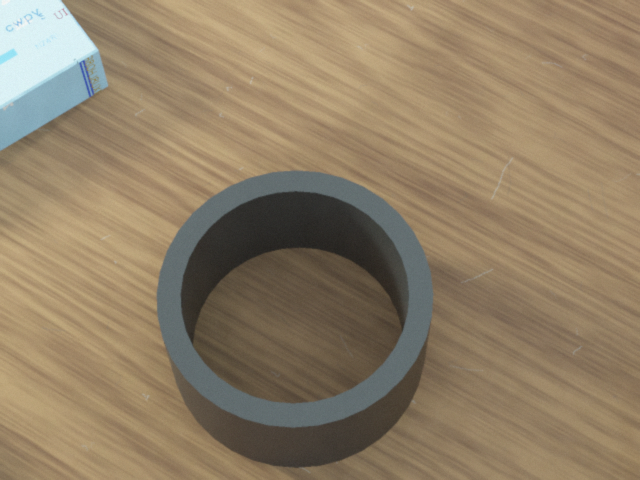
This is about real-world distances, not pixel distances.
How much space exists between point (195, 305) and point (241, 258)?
2.7 cm

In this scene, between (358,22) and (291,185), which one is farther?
(358,22)

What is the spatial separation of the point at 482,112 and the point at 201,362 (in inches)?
6.43

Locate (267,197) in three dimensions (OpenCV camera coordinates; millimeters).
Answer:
(-18, -15, 515)

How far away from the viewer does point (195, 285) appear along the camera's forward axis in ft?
1.728

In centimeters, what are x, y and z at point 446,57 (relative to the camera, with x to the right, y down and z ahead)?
(5.0, -7.2, 59.1)

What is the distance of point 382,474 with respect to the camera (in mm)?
522

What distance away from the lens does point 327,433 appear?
49.1 cm

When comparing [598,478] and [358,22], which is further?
[358,22]

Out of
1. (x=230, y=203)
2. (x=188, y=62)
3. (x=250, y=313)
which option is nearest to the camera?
(x=230, y=203)

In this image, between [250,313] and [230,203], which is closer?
[230,203]

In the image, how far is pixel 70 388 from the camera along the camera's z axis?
0.536 meters

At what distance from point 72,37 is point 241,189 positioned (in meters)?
0.101

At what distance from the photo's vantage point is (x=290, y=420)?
0.481 meters

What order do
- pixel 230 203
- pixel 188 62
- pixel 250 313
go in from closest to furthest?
pixel 230 203
pixel 250 313
pixel 188 62

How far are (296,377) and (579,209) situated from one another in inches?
4.91

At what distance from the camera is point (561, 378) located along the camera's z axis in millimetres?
536

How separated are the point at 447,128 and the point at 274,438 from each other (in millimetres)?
152

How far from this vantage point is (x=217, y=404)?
483 mm

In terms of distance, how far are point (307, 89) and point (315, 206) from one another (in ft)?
0.255

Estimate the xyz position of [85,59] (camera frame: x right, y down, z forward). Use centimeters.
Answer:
(-8.8, -6.8, 56.1)

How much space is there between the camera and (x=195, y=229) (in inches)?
20.02

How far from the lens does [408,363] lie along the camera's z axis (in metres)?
0.488
